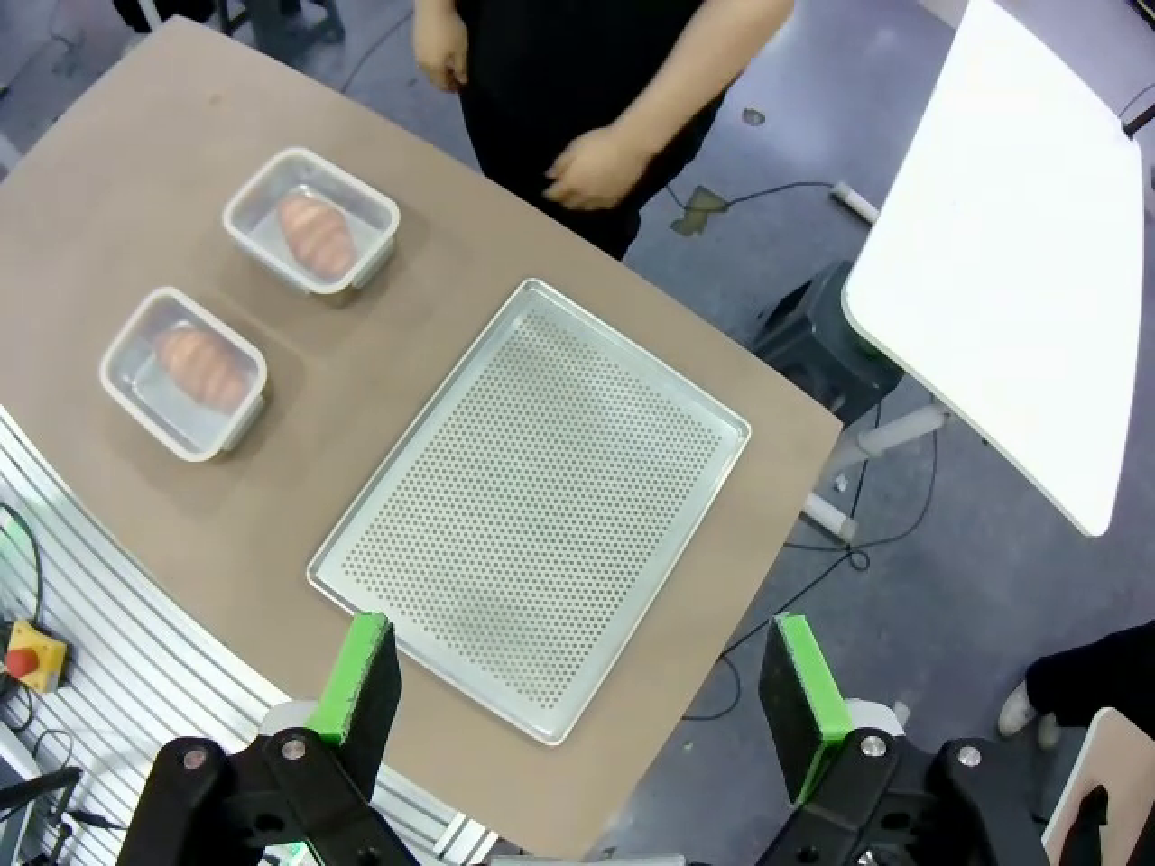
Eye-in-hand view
> Find the croissant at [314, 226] in the camera frame (x right, y down, z forward) and report its coordinates in inches.
(-11.5, -9.6, 25.8)
